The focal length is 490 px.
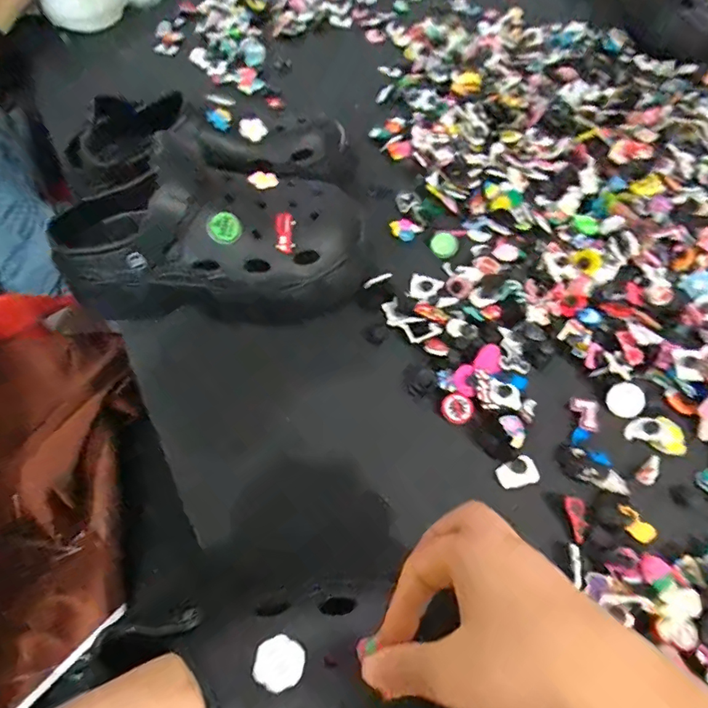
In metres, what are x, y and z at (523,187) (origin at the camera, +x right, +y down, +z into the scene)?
(0.182, -0.179, 0.528)

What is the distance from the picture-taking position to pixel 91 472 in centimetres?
69.4

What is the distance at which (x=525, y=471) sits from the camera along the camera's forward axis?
0.371 meters

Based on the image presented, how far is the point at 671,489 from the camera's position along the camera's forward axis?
1.207 feet

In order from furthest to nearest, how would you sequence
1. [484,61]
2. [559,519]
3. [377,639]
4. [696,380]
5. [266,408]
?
[484,61] > [266,408] > [696,380] > [559,519] > [377,639]

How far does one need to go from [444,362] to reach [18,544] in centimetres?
61.5

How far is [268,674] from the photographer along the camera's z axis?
0.777 ft

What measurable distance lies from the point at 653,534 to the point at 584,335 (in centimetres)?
16.7

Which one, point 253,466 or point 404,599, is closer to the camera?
point 404,599

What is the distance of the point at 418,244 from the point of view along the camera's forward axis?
0.502m

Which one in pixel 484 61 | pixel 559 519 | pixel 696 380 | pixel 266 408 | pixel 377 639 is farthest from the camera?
pixel 484 61

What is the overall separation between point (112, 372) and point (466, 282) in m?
0.578

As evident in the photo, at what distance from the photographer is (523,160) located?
0.549 metres

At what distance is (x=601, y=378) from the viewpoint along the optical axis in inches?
16.22

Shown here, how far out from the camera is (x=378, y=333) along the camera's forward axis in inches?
17.21

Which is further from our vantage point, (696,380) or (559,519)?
(696,380)

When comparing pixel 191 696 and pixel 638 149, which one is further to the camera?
pixel 638 149

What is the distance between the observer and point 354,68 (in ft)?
2.397

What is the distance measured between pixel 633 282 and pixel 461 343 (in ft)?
0.583

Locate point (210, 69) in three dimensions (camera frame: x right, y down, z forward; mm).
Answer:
(-192, -380, 657)

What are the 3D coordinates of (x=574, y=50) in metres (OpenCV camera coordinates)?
(0.272, -0.374, 0.606)

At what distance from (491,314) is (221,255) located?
0.241 m

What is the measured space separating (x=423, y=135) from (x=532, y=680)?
537 mm
